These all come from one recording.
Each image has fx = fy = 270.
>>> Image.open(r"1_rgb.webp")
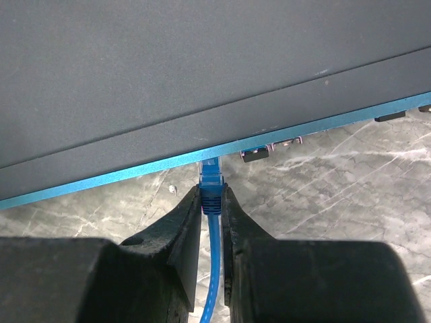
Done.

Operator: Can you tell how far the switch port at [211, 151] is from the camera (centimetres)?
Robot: About 11.4 centimetres.
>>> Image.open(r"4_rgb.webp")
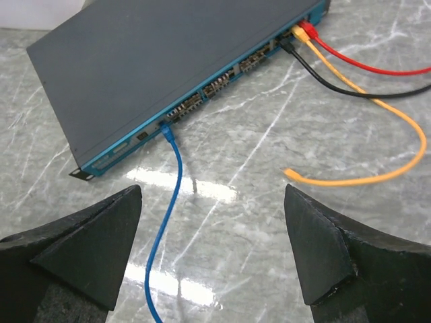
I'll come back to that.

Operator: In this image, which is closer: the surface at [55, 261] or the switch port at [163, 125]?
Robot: The surface at [55, 261].
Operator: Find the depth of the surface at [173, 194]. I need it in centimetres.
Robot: About 37.5 centimetres.
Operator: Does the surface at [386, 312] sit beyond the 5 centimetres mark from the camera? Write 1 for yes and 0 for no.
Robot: 1
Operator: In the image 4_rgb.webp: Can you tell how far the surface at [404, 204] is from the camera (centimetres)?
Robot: About 32.8 centimetres.
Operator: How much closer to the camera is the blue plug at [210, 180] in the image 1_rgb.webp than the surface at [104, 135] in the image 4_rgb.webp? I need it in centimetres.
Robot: 25.5 centimetres.
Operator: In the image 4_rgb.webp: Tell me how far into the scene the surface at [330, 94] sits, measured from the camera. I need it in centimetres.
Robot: About 39.0 centimetres.
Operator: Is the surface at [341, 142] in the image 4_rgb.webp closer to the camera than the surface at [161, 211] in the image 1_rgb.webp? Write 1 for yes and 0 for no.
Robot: 0
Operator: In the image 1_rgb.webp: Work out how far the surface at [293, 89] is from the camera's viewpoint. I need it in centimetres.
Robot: About 10.3 centimetres.
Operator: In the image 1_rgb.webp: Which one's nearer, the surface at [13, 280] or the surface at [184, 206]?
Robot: The surface at [13, 280].
